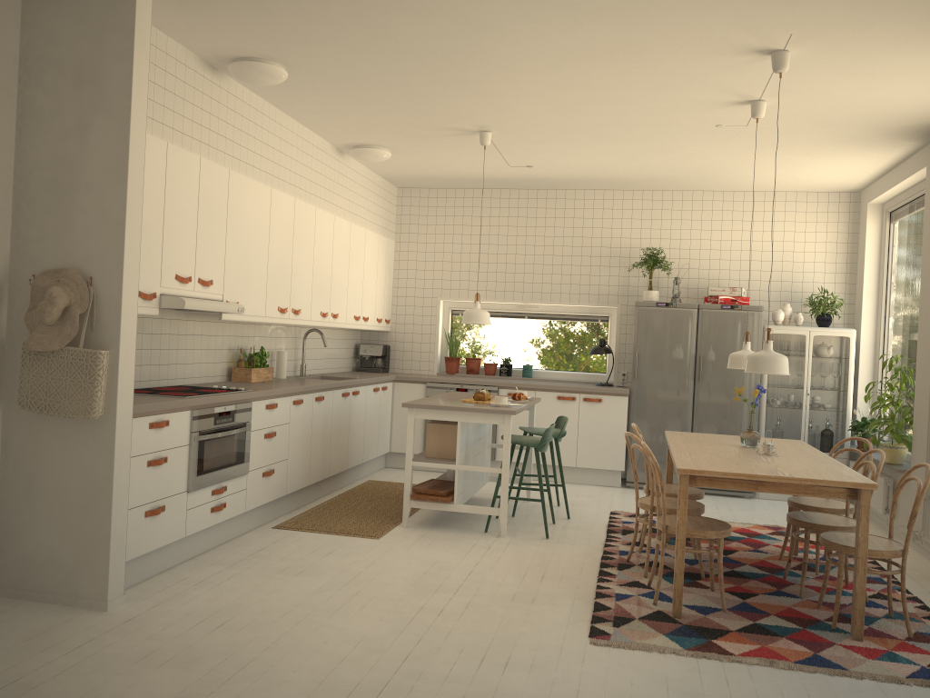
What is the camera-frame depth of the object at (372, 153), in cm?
686.5
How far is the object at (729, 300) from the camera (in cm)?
760.4
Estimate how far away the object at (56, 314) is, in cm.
367.7
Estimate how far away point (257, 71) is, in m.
4.786
